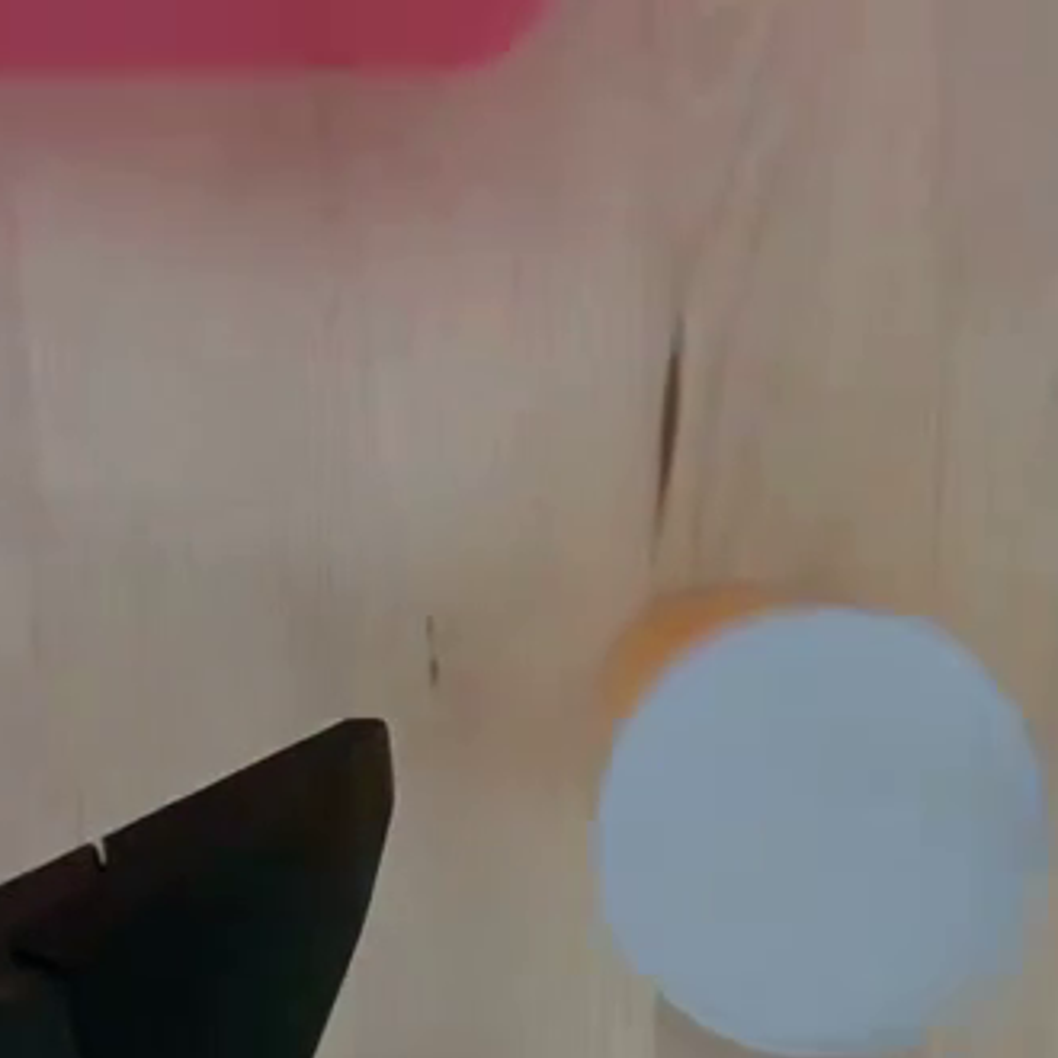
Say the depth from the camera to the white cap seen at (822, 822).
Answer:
4.0 in
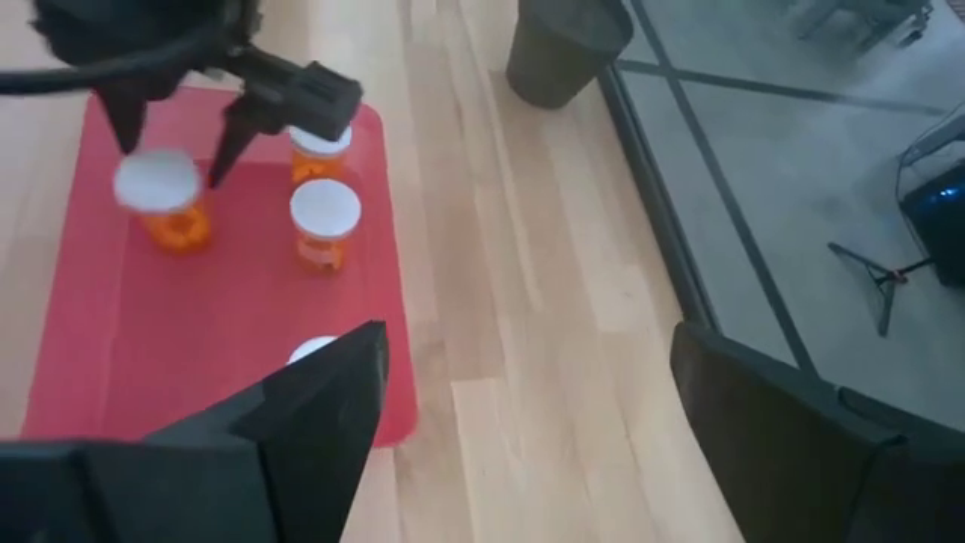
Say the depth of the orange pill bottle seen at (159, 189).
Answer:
11.5 in
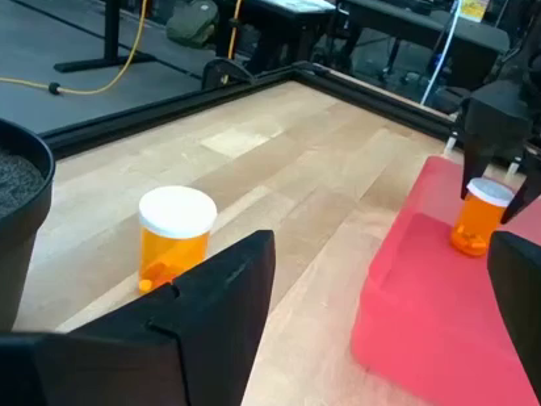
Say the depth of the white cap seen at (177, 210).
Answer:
9.8 in
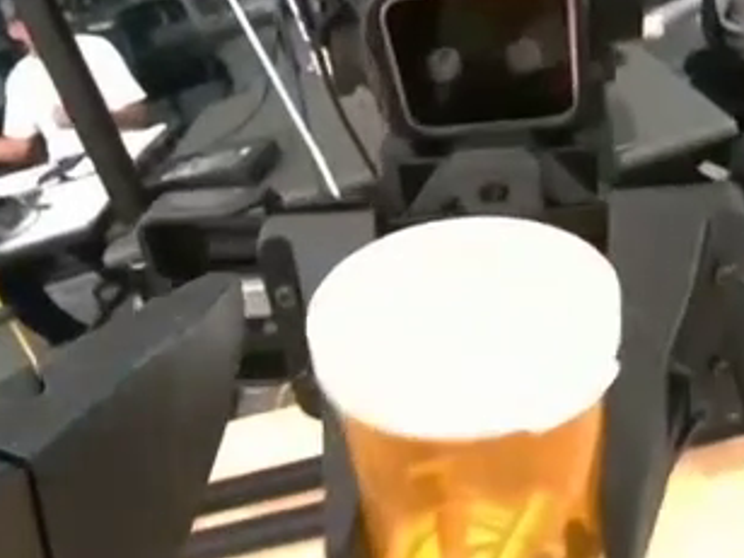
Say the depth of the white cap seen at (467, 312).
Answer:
4.4 in
